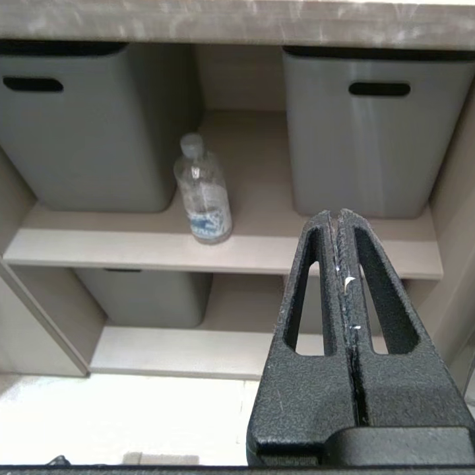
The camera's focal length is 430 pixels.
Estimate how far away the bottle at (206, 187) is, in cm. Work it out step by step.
Physical size: about 6.6 cm
Edges: (182, 194), (224, 182)
Size in pixels = sqrt((224 - 182)^2 + (194 - 182)^2) = 44 px
Distance from the camera = focal length * physical size / size in pixels = 430 * 6.6 / 44 = 64.5 cm
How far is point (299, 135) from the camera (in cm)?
63.0
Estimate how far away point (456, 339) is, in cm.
74.5
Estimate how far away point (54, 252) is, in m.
0.718
